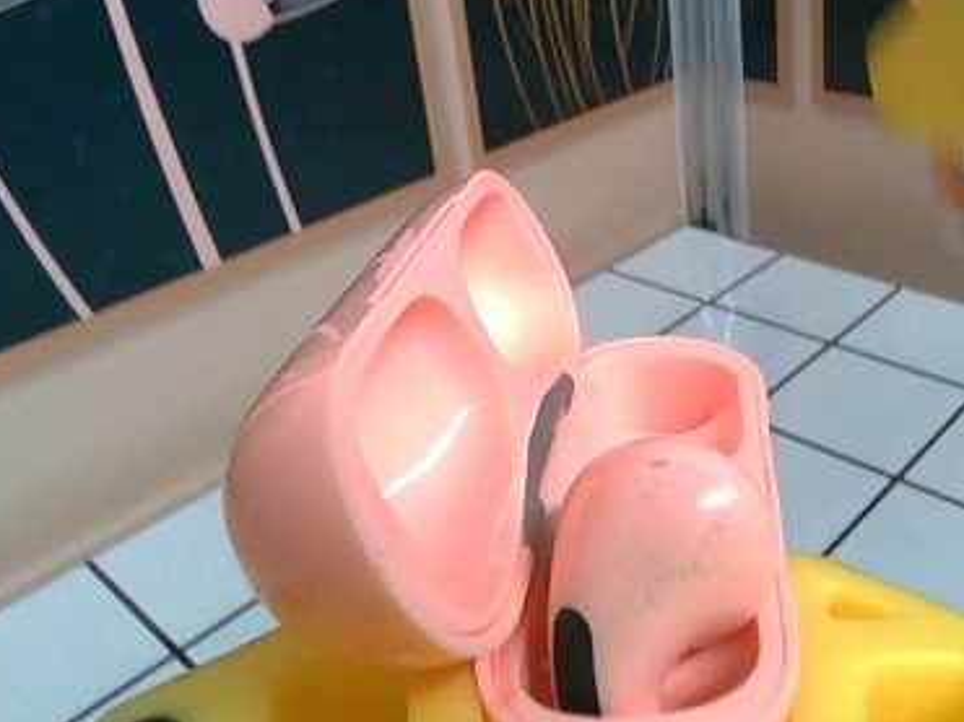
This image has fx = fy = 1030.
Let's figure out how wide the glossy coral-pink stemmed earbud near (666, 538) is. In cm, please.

1.5 cm

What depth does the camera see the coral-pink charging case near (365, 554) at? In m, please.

0.057 m

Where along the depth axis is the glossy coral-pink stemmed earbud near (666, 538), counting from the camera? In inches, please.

2.5 in

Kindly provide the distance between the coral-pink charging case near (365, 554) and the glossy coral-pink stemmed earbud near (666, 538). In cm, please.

1.9 cm

